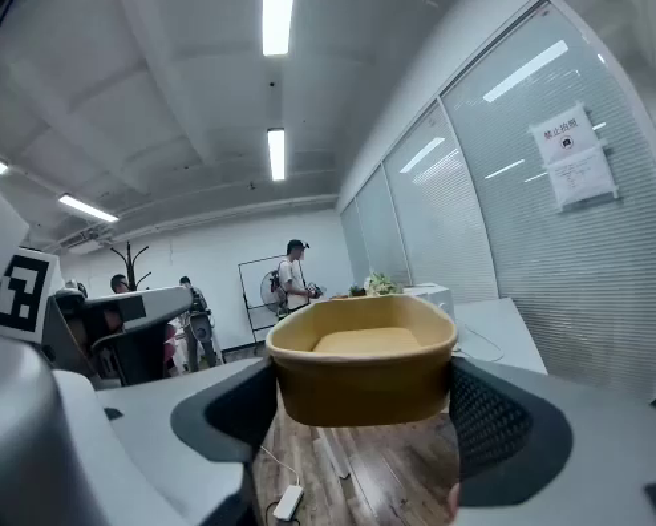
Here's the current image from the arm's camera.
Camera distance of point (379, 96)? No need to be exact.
around 2.0 m
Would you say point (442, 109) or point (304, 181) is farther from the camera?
point (304, 181)
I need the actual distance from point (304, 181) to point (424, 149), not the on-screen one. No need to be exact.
around 3.6 m
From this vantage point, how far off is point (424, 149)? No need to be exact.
around 1.6 m
